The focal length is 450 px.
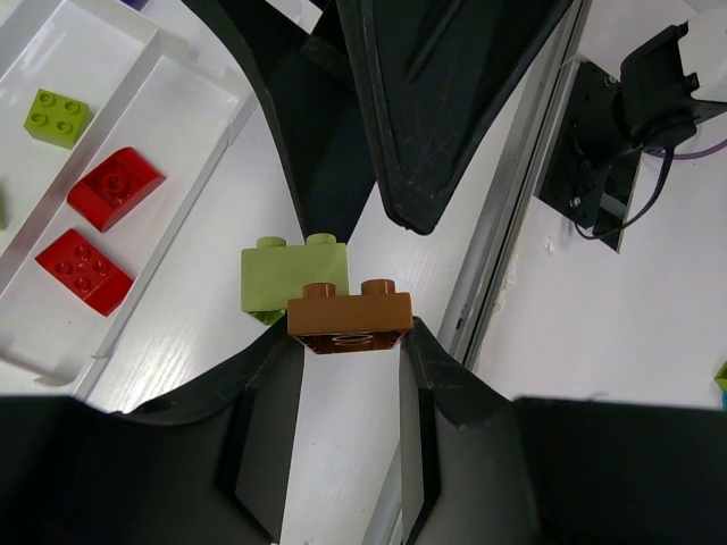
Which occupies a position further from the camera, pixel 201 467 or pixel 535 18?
pixel 535 18

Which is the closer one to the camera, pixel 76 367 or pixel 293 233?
pixel 76 367

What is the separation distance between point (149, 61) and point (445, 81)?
0.334 meters

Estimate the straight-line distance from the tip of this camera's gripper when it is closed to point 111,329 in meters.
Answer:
0.232

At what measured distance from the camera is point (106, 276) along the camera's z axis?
0.311 m

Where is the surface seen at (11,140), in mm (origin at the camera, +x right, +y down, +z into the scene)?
(-255, -99, 320)

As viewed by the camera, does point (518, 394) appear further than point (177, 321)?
Yes

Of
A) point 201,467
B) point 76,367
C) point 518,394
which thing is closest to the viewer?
point 201,467

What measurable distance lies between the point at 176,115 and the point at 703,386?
629 millimetres

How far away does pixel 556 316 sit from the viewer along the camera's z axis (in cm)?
45.6

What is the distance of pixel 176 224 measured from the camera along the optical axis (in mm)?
337

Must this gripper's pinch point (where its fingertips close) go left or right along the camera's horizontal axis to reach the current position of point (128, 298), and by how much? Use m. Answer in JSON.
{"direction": "left", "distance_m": 0.160}

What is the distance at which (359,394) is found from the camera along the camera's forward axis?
1.252 ft

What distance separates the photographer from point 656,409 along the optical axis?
0.034m

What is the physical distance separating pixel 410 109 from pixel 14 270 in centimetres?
32.7

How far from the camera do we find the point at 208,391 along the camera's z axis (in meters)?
0.084

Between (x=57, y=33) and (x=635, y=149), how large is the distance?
52.3 centimetres

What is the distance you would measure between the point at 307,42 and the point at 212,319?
239 mm

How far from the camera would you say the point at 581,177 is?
488 mm

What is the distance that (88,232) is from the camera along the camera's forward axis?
328mm

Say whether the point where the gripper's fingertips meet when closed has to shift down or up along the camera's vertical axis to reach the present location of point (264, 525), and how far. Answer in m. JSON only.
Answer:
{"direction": "down", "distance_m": 0.036}

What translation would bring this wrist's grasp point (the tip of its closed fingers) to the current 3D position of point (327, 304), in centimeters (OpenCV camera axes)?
(-0.3, -0.9, -3.5)

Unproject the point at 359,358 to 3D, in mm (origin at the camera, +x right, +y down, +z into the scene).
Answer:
(-3, 70, 386)

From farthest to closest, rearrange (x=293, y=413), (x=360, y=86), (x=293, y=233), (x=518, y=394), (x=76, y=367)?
(x=518, y=394), (x=293, y=233), (x=76, y=367), (x=293, y=413), (x=360, y=86)

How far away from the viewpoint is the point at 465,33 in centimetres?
11.4

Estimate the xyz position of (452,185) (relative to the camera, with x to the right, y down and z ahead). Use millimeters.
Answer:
(22, -23, 111)

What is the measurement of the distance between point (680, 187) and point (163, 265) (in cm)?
59.8
